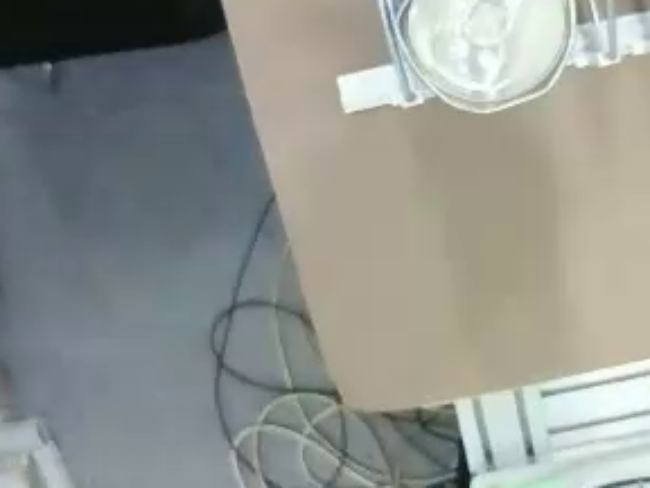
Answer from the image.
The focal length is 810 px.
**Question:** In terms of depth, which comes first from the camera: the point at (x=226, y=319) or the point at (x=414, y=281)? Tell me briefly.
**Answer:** Going with the point at (x=414, y=281).

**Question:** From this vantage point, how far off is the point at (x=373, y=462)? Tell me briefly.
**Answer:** 1.42 metres.

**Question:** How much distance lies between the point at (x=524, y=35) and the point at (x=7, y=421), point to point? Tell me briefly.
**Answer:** About 1.55 metres.

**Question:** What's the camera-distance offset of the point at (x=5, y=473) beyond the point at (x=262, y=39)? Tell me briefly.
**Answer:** That's about 1.15 metres.

